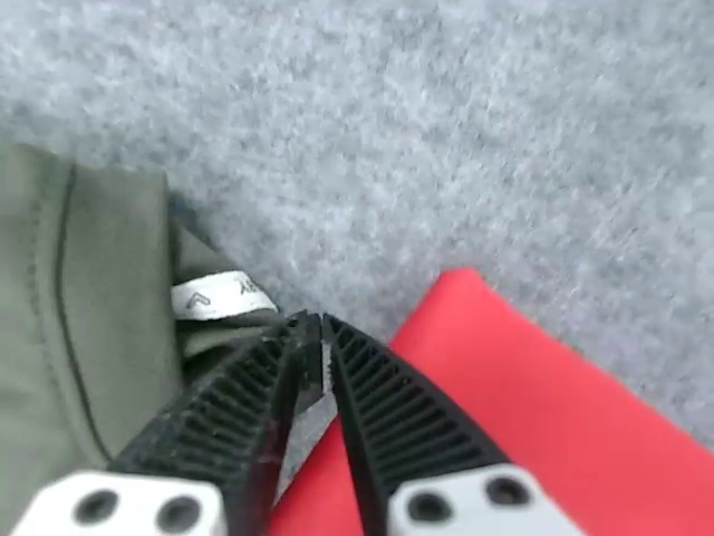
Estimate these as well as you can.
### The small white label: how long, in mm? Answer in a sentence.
My estimate is 21 mm.

